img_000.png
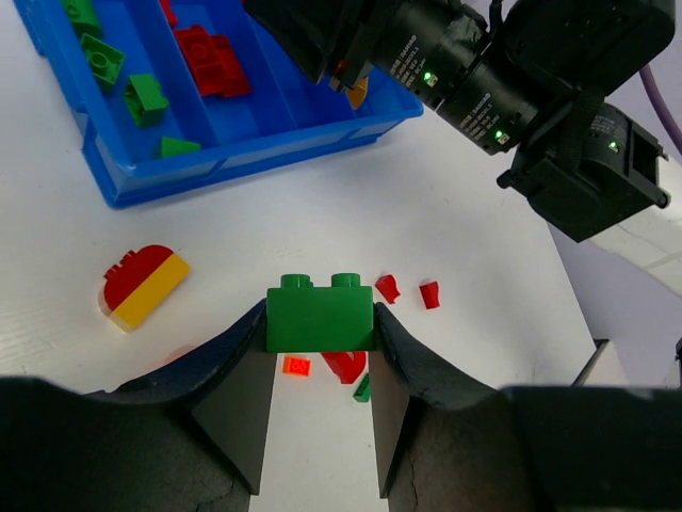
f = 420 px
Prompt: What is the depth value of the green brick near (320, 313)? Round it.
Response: 0.12 m

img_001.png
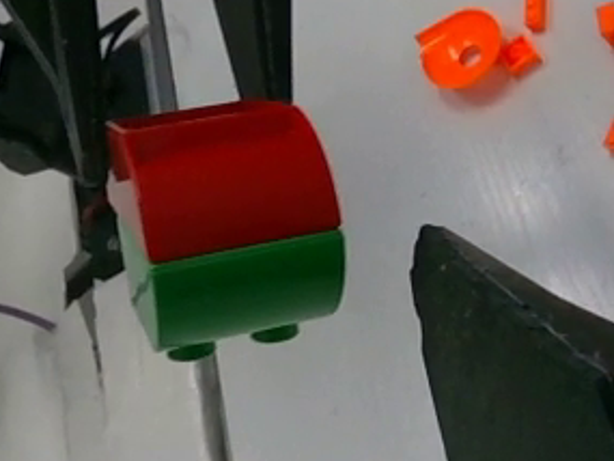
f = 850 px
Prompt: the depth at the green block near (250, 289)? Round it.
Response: 0.13 m

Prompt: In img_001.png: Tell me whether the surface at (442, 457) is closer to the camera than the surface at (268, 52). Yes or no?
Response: no

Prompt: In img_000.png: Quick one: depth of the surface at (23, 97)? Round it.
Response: 0.32 m

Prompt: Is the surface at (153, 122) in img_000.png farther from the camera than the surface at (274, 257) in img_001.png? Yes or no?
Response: yes

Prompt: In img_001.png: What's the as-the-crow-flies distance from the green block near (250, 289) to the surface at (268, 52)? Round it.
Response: 0.06 m

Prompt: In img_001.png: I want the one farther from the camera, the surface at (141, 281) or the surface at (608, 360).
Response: the surface at (141, 281)

